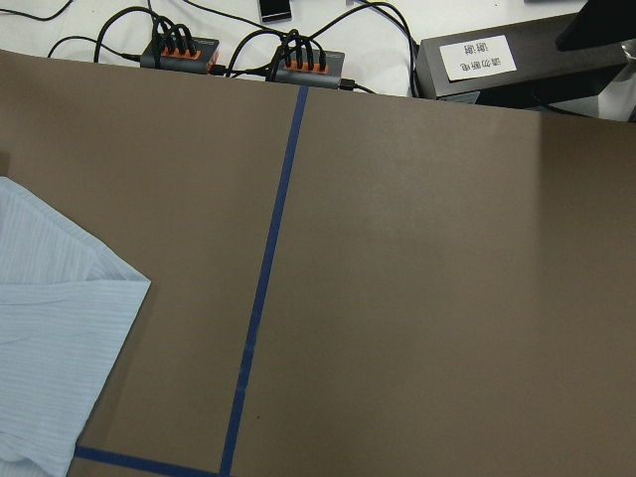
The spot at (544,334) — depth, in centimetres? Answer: Its depth is about 42.4 centimetres.
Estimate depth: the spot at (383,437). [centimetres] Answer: Roughly 40.8 centimetres.
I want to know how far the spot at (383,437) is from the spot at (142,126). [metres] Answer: About 0.400 metres apart.
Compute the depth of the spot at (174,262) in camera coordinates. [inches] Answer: The spot at (174,262) sits about 18.1 inches away.
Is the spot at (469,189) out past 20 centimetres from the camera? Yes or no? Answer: Yes
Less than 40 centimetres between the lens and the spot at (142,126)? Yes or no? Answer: No
